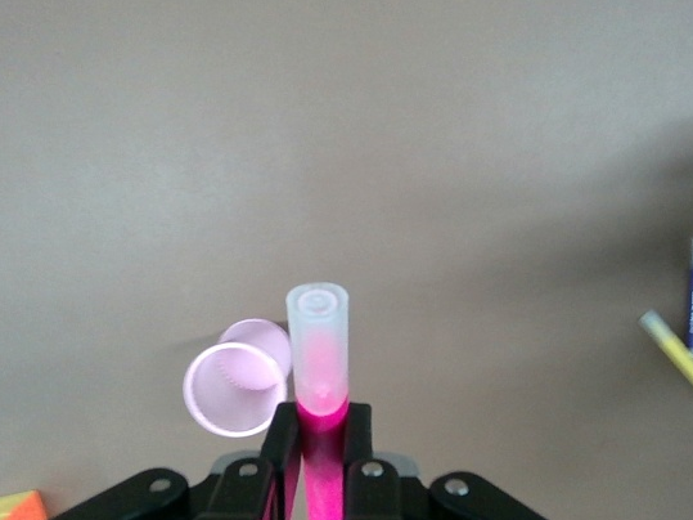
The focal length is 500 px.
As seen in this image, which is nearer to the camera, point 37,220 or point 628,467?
point 37,220

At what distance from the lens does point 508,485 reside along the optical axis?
1.856 feet

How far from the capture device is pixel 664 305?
53.6 cm

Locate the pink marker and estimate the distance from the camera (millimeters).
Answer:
(319, 354), 132 millimeters

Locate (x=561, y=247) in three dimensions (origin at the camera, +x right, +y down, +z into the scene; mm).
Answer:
(230, -13, 529)

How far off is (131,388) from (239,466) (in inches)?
19.38

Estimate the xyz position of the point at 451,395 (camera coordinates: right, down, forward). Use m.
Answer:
(0.118, 0.151, 0.551)

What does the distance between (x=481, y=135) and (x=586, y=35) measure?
0.144m

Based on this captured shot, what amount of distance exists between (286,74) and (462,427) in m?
0.426

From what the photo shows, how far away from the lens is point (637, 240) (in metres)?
0.527

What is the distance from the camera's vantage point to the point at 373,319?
540mm

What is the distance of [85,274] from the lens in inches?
21.07

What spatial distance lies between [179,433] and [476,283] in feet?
1.215

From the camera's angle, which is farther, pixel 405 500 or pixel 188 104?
pixel 188 104

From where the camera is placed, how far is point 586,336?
541mm

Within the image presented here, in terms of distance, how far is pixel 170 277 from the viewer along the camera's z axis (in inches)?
21.06

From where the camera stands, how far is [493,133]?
51.3cm

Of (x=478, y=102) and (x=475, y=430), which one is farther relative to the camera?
(x=475, y=430)
